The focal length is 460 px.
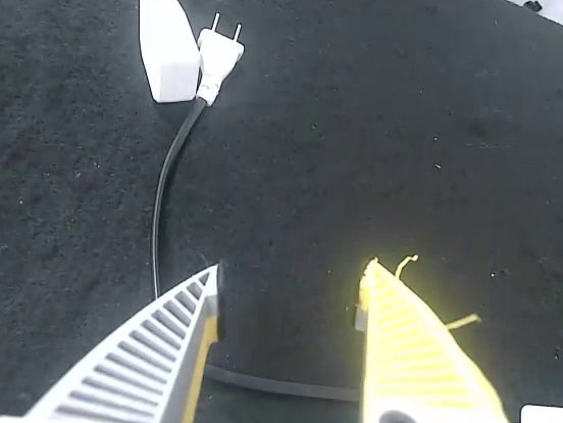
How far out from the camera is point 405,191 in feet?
0.812

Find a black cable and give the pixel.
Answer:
(159, 198)

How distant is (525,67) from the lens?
1.116 ft

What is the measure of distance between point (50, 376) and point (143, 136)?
109mm

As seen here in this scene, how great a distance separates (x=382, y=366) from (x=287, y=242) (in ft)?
0.381

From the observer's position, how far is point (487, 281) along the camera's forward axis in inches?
9.26

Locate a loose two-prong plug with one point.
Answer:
(218, 54)

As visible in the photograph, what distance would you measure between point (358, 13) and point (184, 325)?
269 millimetres

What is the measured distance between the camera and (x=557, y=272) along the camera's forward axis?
0.253 metres

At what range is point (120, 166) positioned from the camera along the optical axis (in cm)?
20.3

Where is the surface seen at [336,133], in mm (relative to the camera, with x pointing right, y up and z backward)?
(30, 42, -253)

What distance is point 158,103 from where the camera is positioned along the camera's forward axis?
22.6 centimetres

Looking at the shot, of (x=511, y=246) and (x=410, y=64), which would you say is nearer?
(x=511, y=246)

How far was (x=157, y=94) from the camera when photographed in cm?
22.0

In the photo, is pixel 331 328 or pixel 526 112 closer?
pixel 331 328

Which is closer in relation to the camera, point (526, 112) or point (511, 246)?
point (511, 246)

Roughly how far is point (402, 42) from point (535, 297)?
178mm

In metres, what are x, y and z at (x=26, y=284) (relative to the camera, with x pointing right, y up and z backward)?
(-0.093, -0.027, -0.168)

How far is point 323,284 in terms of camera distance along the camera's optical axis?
0.674ft
